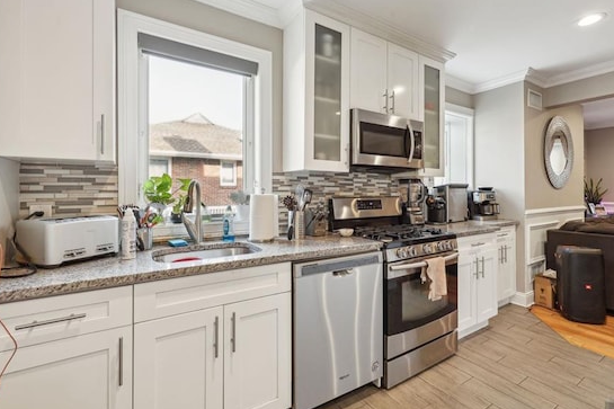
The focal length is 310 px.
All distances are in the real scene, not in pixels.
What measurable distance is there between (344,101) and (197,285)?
1.58 m

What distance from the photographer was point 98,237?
4.87 ft

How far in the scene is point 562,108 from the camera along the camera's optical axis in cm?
378

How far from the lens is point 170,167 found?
2.07 m

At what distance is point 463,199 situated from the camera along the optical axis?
3.32 m

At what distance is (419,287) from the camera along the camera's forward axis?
2138mm

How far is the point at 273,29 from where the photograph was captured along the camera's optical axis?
2.28m

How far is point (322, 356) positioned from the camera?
1772 mm

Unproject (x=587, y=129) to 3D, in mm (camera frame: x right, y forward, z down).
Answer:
(5949, 6281, -1610)

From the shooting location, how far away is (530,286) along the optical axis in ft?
11.5

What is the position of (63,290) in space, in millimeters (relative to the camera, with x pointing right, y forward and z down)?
(-876, 1152, 306)

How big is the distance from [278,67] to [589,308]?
143 inches

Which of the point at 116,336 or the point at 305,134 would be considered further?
the point at 305,134

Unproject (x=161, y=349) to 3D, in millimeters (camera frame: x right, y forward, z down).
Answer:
(-619, 1361, 617)

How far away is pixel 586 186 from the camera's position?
6.06 m

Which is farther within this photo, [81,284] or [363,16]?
[363,16]

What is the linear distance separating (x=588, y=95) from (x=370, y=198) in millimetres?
2860

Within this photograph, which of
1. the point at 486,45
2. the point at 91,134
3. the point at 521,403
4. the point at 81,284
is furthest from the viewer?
the point at 486,45

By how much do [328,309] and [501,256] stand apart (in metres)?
2.45

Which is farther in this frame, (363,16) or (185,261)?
(363,16)

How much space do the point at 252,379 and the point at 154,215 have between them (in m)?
1.02

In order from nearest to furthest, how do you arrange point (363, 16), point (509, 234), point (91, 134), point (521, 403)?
point (91, 134) → point (521, 403) → point (363, 16) → point (509, 234)

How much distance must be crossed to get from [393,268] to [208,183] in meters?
1.39
